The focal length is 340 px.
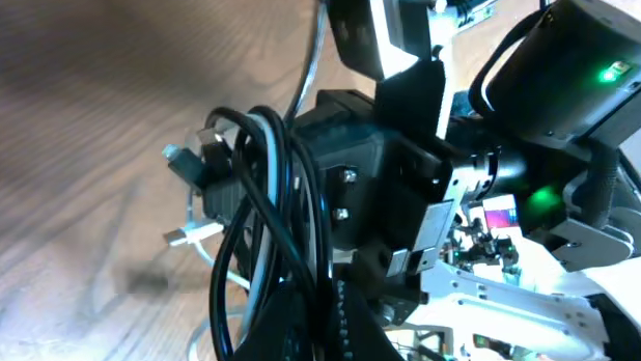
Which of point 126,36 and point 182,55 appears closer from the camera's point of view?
point 126,36

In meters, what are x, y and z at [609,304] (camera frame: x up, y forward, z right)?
(-0.128, 0.343, 0.297)

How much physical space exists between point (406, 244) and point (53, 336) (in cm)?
22.4

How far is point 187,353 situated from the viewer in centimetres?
29.0

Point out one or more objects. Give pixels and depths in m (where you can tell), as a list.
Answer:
- white plug (183, 235)
- cords (261, 202)
- black plug (188, 160): 0.135 m

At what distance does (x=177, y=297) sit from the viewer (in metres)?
0.294

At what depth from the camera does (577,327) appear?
330mm

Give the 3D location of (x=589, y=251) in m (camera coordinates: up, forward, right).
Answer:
(-0.041, 0.191, 0.154)

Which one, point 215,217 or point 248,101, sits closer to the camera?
point 215,217

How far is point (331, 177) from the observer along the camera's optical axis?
0.153 metres

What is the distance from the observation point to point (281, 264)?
0.099 metres

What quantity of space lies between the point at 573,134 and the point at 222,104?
1.073 feet

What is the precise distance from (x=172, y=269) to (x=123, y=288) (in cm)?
4.6

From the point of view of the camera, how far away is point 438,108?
15.0 cm

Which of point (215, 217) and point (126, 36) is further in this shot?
point (126, 36)

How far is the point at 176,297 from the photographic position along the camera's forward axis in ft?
0.960

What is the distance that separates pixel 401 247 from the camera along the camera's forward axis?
0.154 metres

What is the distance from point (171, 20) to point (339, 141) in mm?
282
